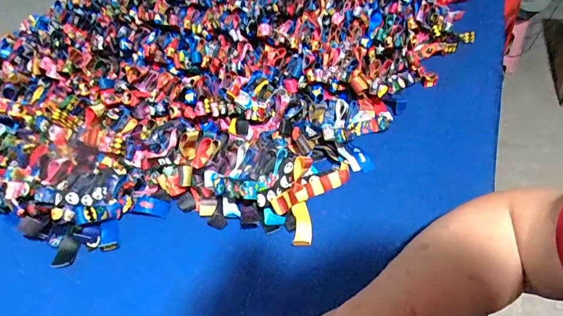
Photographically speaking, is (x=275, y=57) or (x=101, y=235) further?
(x=275, y=57)

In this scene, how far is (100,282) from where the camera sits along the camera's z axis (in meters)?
0.418

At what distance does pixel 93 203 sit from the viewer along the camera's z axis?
0.456m

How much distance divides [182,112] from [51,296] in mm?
290

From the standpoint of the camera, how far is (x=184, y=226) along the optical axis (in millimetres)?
463

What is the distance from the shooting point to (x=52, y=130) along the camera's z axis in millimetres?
530

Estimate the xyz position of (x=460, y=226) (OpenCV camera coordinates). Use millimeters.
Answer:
(182, 69, 375)

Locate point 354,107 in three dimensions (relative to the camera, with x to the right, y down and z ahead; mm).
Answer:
(111, -77, 560)

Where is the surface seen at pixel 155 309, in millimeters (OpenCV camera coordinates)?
(-136, 164, 399)

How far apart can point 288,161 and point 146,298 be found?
0.230 meters

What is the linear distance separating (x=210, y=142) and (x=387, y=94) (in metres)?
0.309

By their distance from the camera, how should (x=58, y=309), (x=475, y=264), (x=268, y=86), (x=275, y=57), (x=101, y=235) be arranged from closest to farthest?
1. (x=475, y=264)
2. (x=58, y=309)
3. (x=101, y=235)
4. (x=268, y=86)
5. (x=275, y=57)

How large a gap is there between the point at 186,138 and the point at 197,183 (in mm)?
66

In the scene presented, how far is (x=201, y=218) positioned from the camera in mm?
464

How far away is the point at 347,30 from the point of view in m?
0.699

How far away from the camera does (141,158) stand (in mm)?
502

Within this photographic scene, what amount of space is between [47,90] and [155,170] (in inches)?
11.07

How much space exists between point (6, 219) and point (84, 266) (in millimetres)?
136

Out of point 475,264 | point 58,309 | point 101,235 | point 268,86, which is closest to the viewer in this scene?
point 475,264

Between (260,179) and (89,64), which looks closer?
(260,179)

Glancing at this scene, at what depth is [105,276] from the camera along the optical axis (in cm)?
42.1

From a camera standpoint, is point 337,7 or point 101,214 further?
point 337,7

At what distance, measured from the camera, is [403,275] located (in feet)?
1.147
